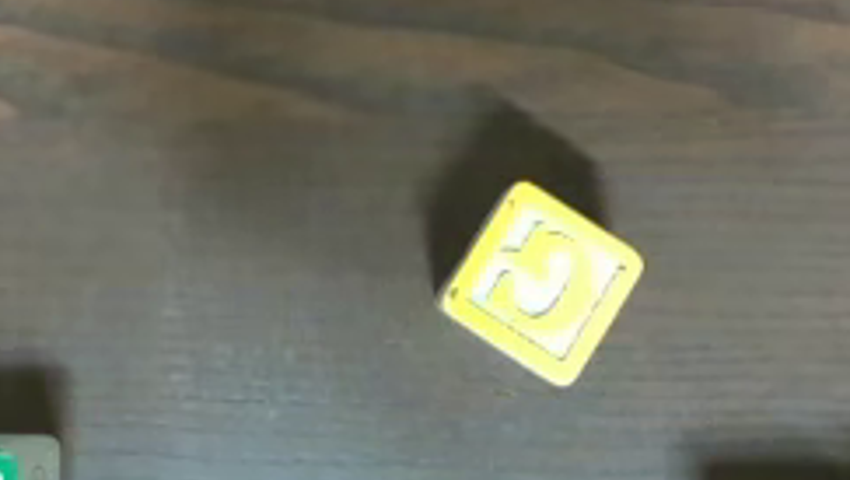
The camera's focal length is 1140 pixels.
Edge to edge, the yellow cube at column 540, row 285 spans 0.030 m.
